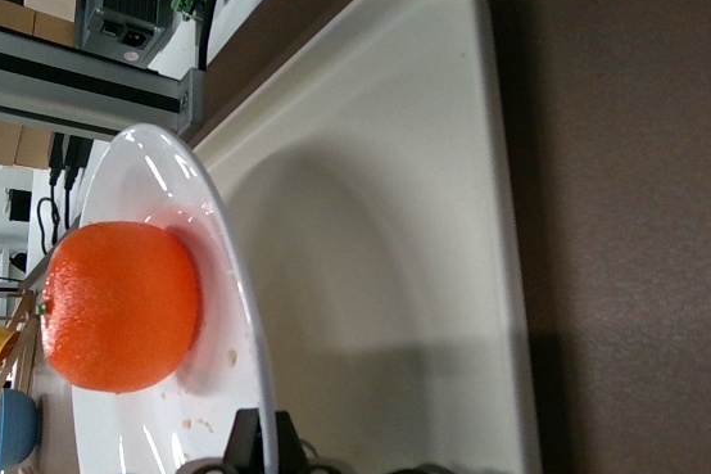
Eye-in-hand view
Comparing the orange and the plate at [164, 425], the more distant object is the plate.
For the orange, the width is 2.4 inches.
